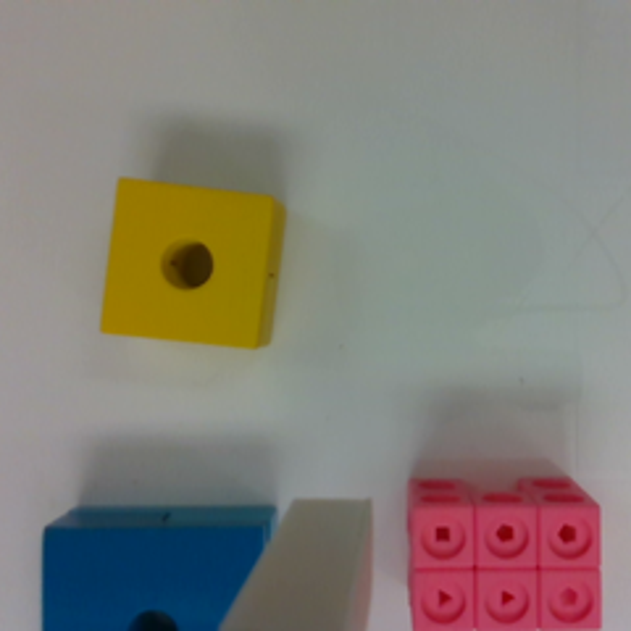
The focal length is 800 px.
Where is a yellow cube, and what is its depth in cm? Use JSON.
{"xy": [195, 253], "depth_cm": 26.7}
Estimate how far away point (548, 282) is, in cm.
28.1
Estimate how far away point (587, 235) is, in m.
0.282
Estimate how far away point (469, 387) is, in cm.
28.0
